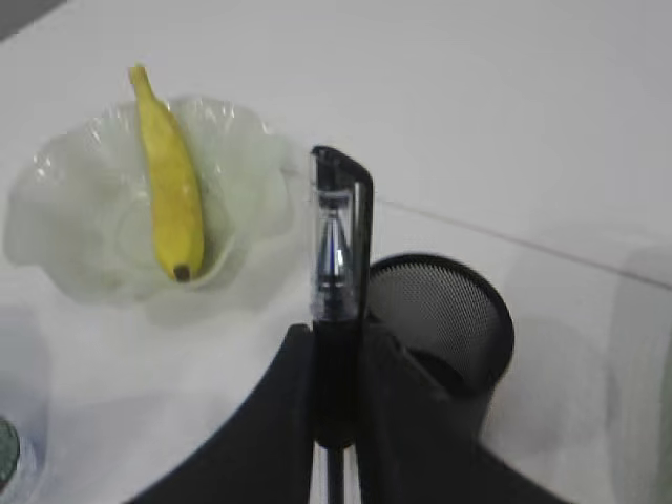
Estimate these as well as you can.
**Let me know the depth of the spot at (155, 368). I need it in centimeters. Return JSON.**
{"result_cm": 35.6}

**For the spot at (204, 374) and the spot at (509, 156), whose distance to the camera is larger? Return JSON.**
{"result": "spot at (509, 156)"}

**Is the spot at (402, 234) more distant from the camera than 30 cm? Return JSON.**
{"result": true}

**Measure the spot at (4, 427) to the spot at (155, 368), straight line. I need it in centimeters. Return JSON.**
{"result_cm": 9.3}

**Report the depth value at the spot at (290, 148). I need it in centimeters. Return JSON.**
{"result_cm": 50.8}

